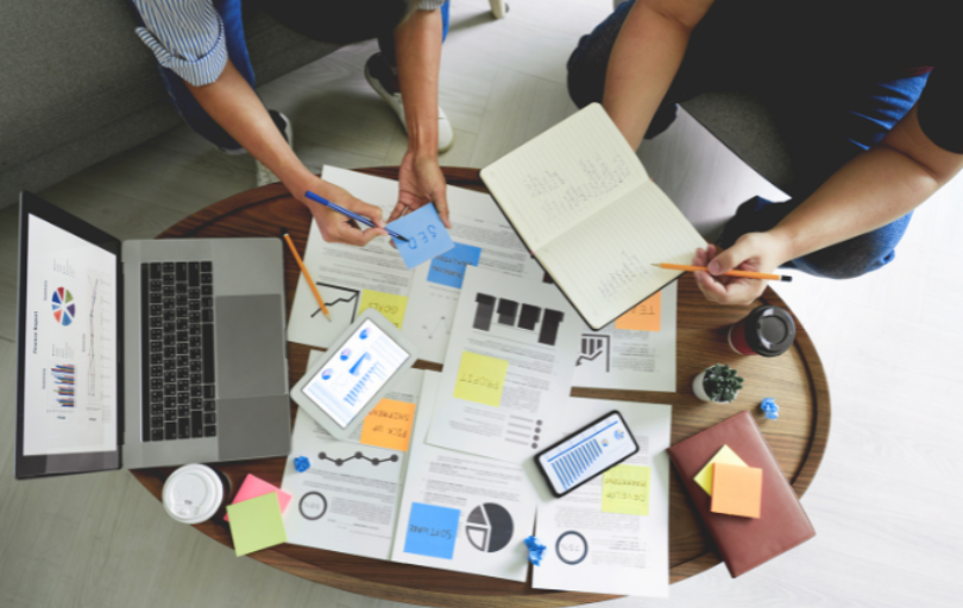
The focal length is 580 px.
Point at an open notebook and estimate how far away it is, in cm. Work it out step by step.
Pixel: (591, 215)
Edge pixels: (532, 141), (655, 291)
Size in the image = sqrt((655 - 532)**2 + (291 - 141)**2) = 194 px
True size ~ 26.8 cm
Depth = focal length * true size / size in the image = 580 * 26.8 / 194 = 80.1 cm
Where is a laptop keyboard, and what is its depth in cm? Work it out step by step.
Pixel: (178, 349)
Edge pixels: (176, 264), (178, 437)
Size in the image = sqrt((178 - 176)**2 + (437 - 264)**2) = 173 px
True size ~ 25.3 cm
Depth = focal length * true size / size in the image = 580 * 25.3 / 173 = 84.8 cm
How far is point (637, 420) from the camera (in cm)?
85.0
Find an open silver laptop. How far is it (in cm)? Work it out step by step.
Pixel: (146, 349)
Edge pixels: (20, 323), (287, 378)
Size in the image = sqrt((287 - 20)**2 + (378 - 323)**2) = 273 px
True size ~ 38.6 cm
Depth = focal length * true size / size in the image = 580 * 38.6 / 273 = 82.0 cm
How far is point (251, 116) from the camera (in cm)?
91.4
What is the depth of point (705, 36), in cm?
100.7
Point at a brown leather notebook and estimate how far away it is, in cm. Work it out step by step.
Pixel: (774, 504)
Edge pixels: (709, 428), (775, 556)
Size in the image = sqrt((775 - 709)**2 + (556 - 428)**2) = 144 px
True size ~ 20.1 cm
Depth = focal length * true size / size in the image = 580 * 20.1 / 144 = 81.0 cm
